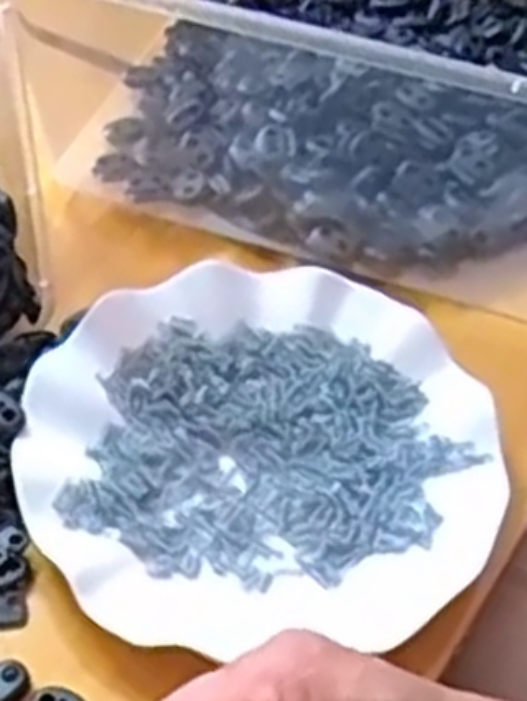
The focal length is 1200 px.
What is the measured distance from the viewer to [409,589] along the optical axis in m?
0.441

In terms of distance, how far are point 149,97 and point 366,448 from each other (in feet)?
0.799

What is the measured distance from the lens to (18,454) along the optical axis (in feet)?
1.491

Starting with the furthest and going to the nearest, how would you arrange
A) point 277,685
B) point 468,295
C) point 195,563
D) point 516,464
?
point 468,295
point 516,464
point 195,563
point 277,685

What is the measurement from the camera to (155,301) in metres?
0.513

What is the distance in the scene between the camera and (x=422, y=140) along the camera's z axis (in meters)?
0.582

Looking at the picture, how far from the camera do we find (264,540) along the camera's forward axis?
1.501 ft

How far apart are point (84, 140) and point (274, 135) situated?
0.106m

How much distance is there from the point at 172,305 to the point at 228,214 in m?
0.071

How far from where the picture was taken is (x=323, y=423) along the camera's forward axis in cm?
48.8

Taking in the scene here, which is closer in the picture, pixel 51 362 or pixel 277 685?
pixel 277 685

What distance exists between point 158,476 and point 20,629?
0.260 ft

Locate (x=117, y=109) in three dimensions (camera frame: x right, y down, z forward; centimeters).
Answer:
(-7.7, -12.7, 61.8)

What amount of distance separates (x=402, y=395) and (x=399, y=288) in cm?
6.6

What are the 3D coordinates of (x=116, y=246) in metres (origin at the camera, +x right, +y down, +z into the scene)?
(-0.072, -0.051, 0.575)

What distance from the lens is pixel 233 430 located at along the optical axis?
0.483 metres

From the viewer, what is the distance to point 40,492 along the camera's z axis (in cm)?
44.6

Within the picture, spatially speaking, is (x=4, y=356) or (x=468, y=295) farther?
(x=468, y=295)

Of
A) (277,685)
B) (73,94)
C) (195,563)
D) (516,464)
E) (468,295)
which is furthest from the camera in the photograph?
(73,94)

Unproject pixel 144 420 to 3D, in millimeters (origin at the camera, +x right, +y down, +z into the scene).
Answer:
(-49, 28, 483)

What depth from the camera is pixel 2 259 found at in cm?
48.3

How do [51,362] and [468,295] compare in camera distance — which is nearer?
[51,362]

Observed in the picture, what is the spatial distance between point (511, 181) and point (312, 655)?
0.983 ft
